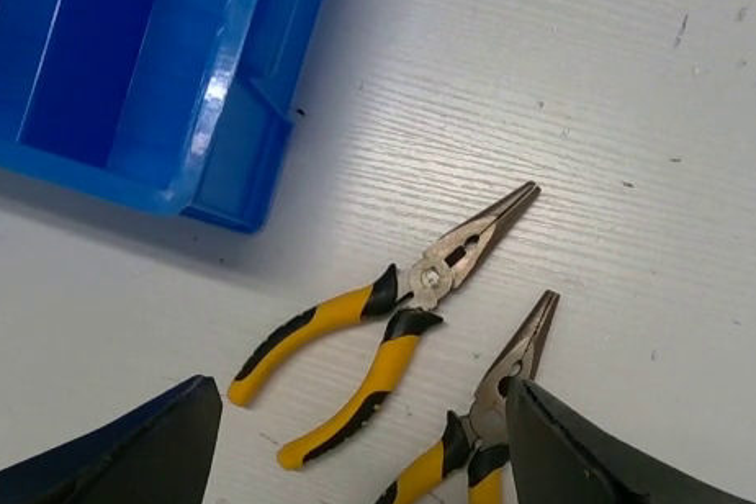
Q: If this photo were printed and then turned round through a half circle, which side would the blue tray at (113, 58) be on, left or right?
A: right
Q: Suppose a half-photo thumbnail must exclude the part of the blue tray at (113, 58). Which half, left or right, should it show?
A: right
